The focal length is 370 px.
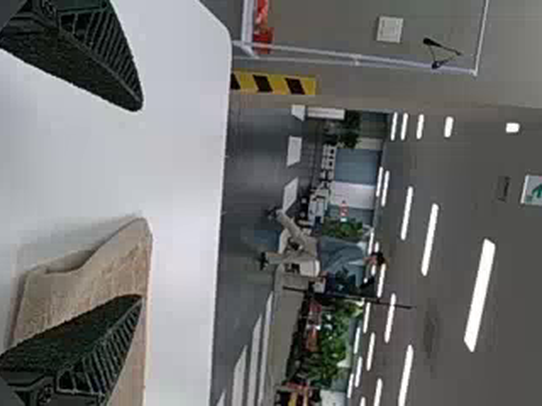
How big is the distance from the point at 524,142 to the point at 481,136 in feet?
4.012

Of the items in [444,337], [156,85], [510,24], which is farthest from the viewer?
[444,337]

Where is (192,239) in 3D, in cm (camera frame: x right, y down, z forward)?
(-10.8, 5.0, 51.4)

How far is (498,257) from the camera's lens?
12.006 feet

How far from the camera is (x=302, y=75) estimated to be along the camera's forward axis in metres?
2.036

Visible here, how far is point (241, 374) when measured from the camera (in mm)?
4924

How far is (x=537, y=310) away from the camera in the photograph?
2.863 m

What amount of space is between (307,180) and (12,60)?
10.482 meters

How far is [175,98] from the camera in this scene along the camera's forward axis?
1.383 ft

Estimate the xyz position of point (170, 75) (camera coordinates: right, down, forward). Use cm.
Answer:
(-10.9, -14.0, 40.4)

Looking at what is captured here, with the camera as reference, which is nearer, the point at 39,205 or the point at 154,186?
the point at 39,205

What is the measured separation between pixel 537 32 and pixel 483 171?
289.4 cm

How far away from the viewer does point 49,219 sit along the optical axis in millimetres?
269

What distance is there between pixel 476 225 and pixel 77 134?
4.912 m

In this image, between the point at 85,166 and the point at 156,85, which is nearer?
the point at 85,166

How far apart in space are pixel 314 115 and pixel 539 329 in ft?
24.091

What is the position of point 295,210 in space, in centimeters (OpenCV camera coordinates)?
(60.5, 18.5, 888.1)

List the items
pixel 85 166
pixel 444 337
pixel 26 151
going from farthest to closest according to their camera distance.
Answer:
pixel 444 337, pixel 85 166, pixel 26 151

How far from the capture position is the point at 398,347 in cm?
763.3

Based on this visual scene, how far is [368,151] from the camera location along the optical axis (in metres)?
14.121

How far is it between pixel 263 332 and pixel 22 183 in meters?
6.339

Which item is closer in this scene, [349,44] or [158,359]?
[158,359]

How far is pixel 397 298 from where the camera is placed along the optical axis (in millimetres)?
8657
